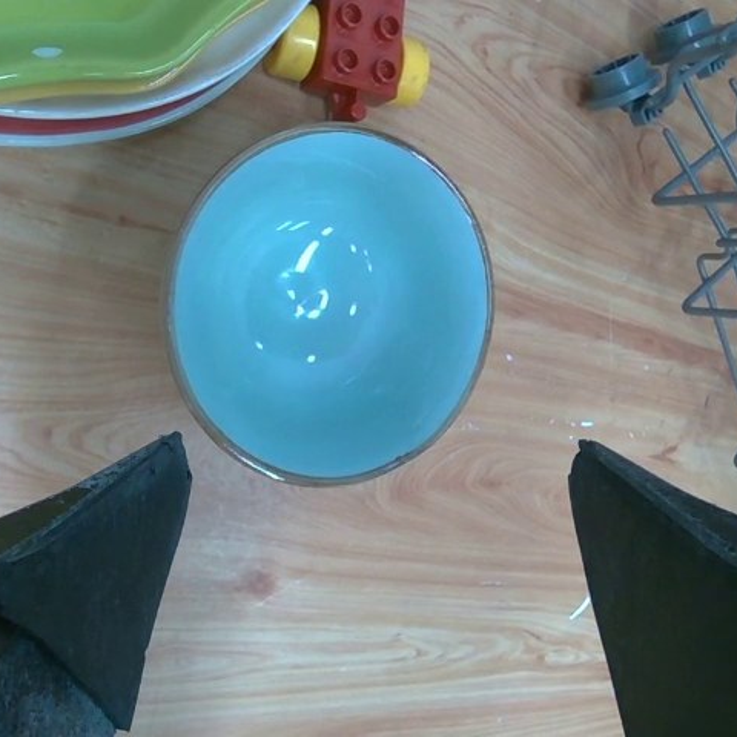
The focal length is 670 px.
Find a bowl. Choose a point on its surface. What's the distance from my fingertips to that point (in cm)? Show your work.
Where the fingertips would meet: pixel (379, 452), depth ≈ 14.9 cm
Bowl: pixel (330, 275), depth ≈ 24.9 cm
Ahead = object depth - fingertip depth = 24.9 - 14.9 = 10.0 cm
Right of the fingertips ≈ -1.9 cm
Down from the fingertips ≈ -5.4 cm
Distance = √(ahead² + right² + down²) = √(10.0² + (-1.9)² + (-5.4)²) = 11.5 cm
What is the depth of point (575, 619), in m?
0.39
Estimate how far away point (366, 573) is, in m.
0.31
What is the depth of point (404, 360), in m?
0.26
